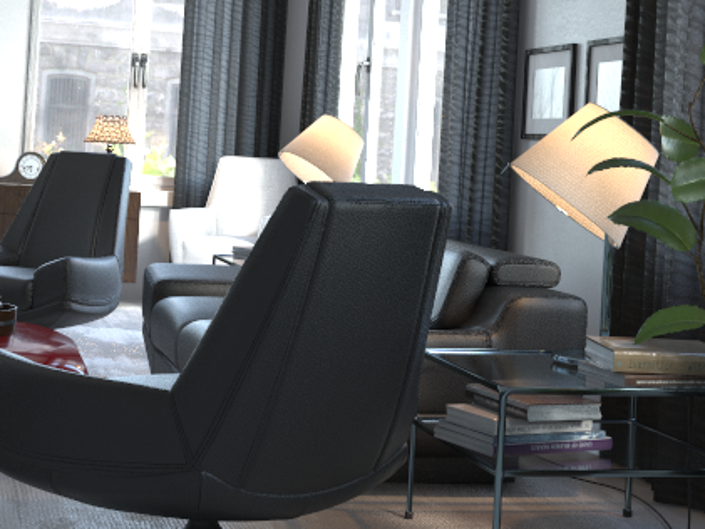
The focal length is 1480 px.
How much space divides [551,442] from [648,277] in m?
1.10

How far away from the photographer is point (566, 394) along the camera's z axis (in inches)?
122

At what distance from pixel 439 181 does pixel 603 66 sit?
134cm

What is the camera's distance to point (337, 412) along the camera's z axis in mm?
2786

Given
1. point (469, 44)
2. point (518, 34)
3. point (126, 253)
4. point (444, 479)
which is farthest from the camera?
point (126, 253)

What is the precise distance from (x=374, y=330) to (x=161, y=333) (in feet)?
7.25

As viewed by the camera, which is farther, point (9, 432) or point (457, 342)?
point (457, 342)

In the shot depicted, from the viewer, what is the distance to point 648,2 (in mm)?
4205

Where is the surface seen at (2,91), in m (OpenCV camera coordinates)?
(-1.92, -0.95, 8.07)

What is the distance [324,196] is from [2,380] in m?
0.77

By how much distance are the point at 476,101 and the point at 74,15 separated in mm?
3411

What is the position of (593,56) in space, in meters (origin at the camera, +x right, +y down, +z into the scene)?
(0.78, -0.68, 4.79)

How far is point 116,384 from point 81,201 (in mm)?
3323

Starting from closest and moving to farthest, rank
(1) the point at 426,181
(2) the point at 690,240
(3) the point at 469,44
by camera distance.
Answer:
(2) the point at 690,240 < (3) the point at 469,44 < (1) the point at 426,181

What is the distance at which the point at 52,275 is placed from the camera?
5.33m

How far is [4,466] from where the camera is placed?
9.44 feet

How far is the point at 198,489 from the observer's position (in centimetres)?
269

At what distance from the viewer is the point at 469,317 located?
402 cm

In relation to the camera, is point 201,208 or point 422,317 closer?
point 422,317

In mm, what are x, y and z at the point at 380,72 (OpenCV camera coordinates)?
(143, -965, 7424)

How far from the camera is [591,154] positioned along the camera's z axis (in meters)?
3.39

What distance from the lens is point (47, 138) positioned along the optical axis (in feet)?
26.8

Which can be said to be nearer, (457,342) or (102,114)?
(457,342)
